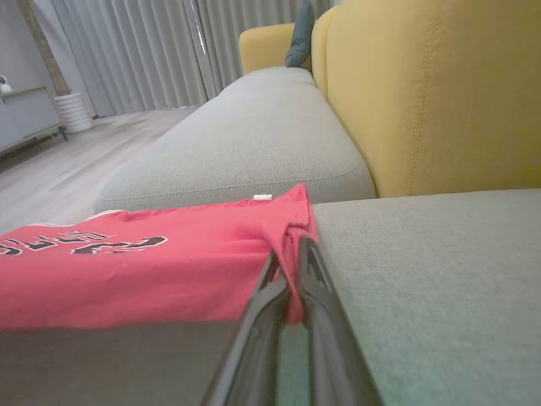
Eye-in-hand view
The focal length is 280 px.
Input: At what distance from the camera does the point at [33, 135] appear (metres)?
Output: 2.5
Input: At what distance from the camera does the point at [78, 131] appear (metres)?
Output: 3.1
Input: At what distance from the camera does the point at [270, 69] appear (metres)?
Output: 2.5
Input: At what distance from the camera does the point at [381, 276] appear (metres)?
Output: 0.2
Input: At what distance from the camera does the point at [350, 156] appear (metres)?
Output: 0.6
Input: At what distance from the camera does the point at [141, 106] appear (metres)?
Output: 3.8
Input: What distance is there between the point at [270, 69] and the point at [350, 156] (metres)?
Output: 2.2
